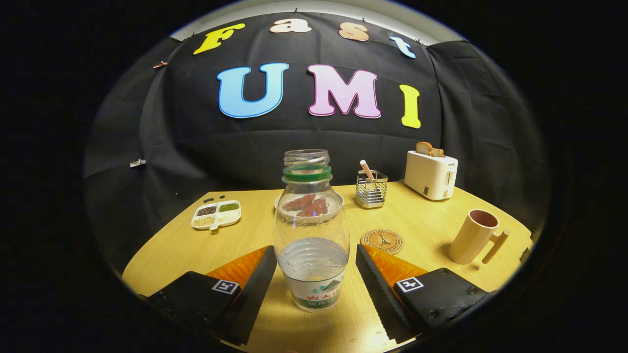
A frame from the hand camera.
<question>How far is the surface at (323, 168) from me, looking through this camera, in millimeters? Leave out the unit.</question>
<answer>102</answer>
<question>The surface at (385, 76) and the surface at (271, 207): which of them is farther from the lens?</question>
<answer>surface at (385, 76)</answer>
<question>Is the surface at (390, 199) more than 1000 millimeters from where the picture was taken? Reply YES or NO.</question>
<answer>NO</answer>
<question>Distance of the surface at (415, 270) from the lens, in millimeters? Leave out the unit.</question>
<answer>83</answer>
